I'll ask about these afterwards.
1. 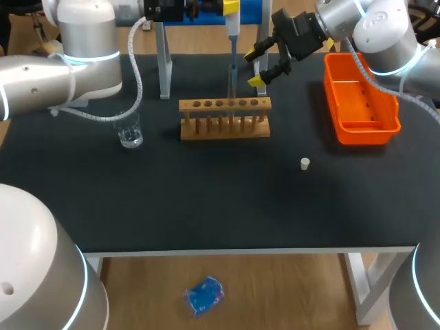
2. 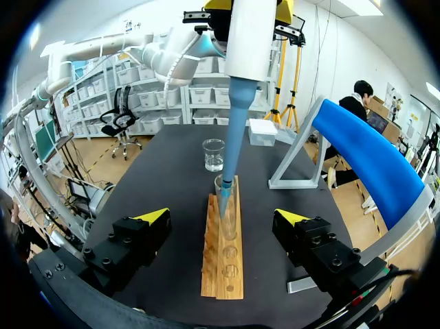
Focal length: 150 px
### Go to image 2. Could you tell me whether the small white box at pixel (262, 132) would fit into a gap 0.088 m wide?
no

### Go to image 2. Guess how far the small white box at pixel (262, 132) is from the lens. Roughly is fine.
approx. 0.54 m

